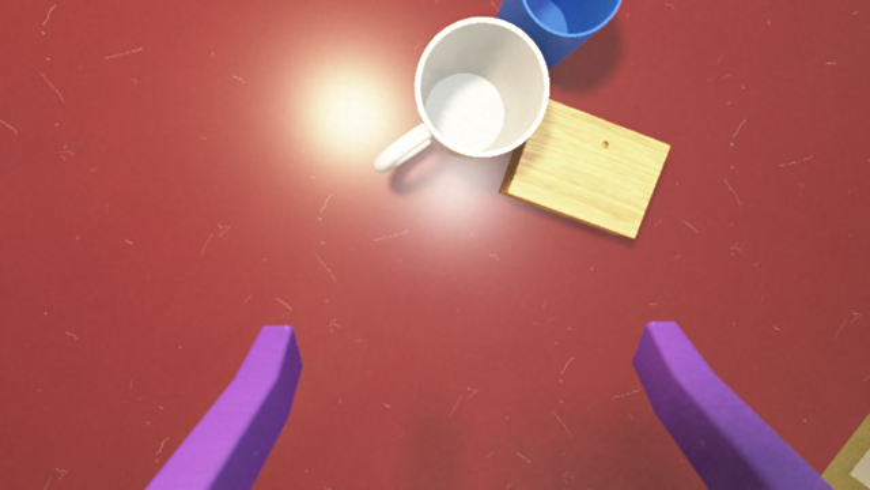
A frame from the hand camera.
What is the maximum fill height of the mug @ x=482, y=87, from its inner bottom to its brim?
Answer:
8.5cm
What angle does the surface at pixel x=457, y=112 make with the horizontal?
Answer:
0 deg
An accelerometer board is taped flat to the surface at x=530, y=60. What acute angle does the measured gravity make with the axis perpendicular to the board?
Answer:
88 deg
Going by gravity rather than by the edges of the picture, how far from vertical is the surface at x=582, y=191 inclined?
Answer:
90 deg
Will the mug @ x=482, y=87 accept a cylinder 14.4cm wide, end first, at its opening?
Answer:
no
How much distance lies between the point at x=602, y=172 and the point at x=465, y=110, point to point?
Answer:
10.7cm
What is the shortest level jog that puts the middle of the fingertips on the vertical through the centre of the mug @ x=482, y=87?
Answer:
10.0cm
